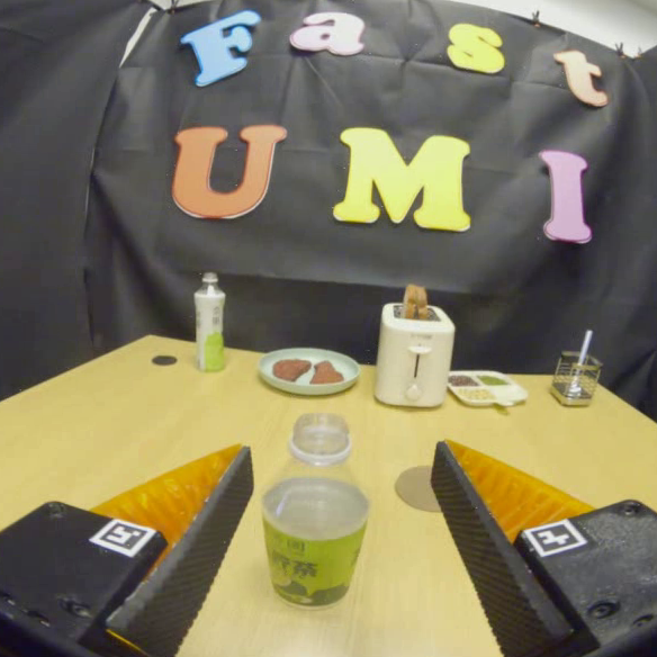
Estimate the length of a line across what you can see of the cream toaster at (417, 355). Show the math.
Real span ≈ 11.8 cm
Edges: (378, 352), (450, 358)
Apparent span = √((450 - 378)² + (358 - 352)²) = 72 px
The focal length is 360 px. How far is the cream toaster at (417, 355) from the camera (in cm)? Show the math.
Depth = focal length × real span / apparent span = 360 × 11.8 / 72 = 59.0 cm
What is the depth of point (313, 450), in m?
0.148
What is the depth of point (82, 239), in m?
0.817
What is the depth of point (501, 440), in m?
0.456
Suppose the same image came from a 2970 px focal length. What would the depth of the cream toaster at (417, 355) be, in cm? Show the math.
Depth = focal length × real span / apparent span = 2970 × 11.8 / 72 = 486.8 cm
